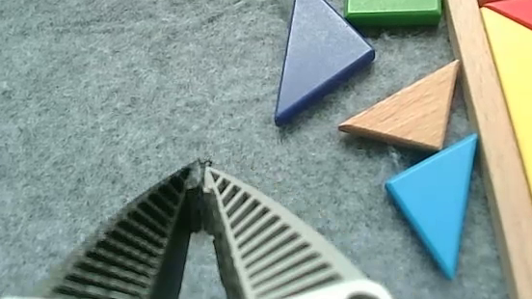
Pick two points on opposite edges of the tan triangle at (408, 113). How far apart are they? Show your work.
Real size ≈ 2.2 cm
Opposite edges: (397, 92), (428, 149)
Size in pixels = sqrt((428 - 397)^2 + (149 - 92)^2) = 65 px
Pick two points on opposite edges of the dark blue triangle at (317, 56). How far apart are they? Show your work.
Real size ≈ 3.1 cm
Opposite edges: (286, 51), (367, 64)
Size in pixels = sqrt((367 - 286)^2 + (64 - 51)^2) = 82 px
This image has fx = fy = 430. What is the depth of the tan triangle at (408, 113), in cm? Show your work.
Depth = focal length * real size / size in pixels = 430 * 2.2 / 65 = 14.6 cm
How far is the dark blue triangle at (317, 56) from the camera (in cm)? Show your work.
Depth = focal length * real size / size in pixels = 430 * 3.1 / 82 = 16.3 cm
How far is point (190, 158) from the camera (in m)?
0.176
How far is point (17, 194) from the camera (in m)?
0.193
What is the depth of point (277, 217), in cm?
10.3
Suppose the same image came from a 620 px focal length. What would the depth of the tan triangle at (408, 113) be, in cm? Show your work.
Depth = focal length * real size / size in pixels = 620 * 2.2 / 65 = 21.0 cm
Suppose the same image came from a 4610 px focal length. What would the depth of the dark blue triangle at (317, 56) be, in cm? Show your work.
Depth = focal length * real size / size in pixels = 4610 * 3.1 / 82 = 174.3 cm
